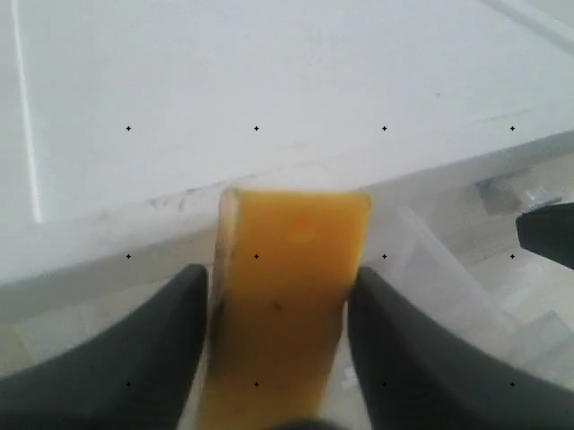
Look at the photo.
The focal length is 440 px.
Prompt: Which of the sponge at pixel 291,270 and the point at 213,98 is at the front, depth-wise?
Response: The sponge at pixel 291,270.

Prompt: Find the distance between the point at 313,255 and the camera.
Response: About 4.2 inches.

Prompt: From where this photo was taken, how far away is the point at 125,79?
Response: About 8.4 inches.

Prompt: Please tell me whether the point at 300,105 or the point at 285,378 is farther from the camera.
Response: The point at 300,105.

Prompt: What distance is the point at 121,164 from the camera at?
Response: About 6.7 inches.

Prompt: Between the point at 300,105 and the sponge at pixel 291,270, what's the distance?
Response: About 4.9 inches.

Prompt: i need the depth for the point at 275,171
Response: About 6.8 inches.

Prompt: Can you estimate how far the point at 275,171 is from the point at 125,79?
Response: About 3.8 inches.

